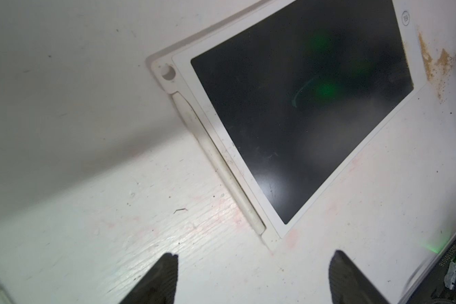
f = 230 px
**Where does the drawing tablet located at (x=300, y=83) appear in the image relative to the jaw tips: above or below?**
In the image, the drawing tablet located at (x=300, y=83) is above the jaw tips.

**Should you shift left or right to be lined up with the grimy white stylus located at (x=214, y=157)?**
Left, I think.

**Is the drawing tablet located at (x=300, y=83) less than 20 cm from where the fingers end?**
yes

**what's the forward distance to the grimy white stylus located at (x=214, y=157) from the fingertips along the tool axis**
Approximately 75 mm.

